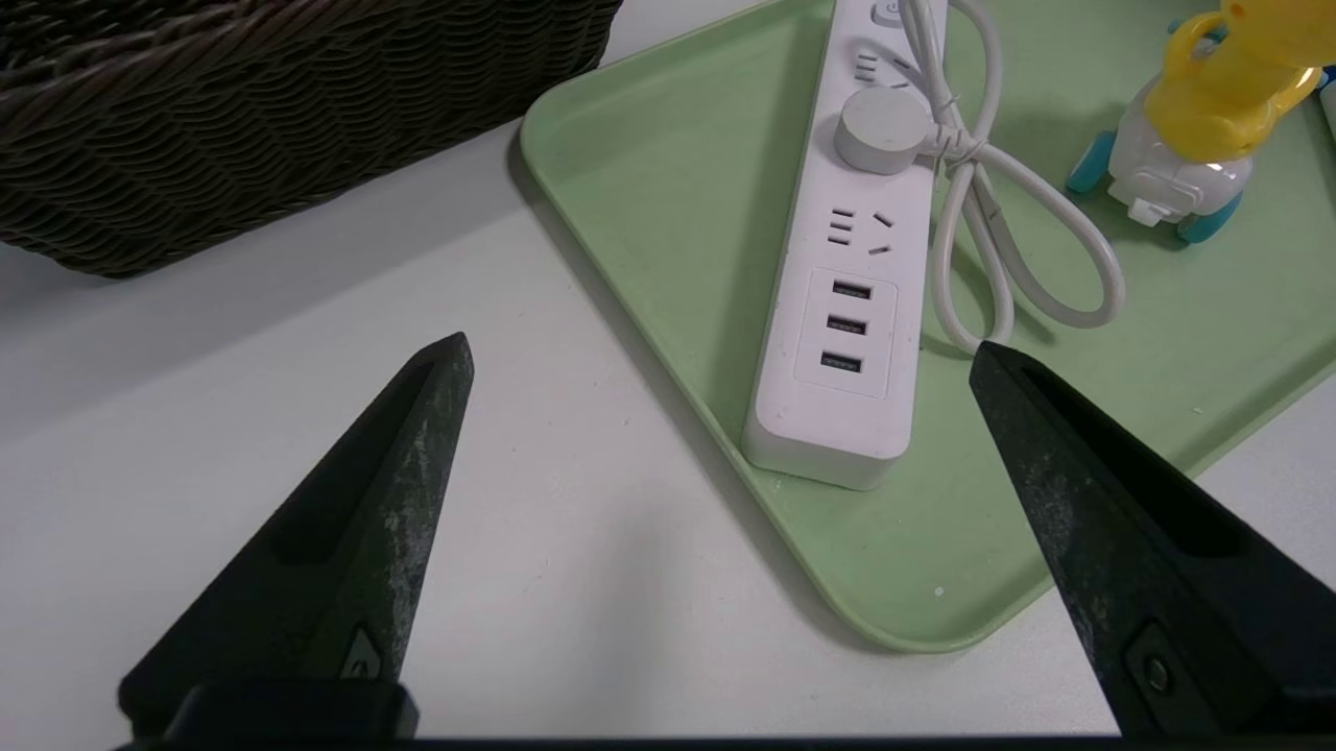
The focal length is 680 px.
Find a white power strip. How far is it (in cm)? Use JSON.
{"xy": [832, 405], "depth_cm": 20.3}
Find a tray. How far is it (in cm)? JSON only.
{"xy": [665, 137], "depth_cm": 29.5}
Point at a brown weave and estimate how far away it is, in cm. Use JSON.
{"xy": [201, 113], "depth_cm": 20.6}
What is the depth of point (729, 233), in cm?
27.1
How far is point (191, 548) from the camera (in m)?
0.216
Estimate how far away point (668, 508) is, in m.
0.224
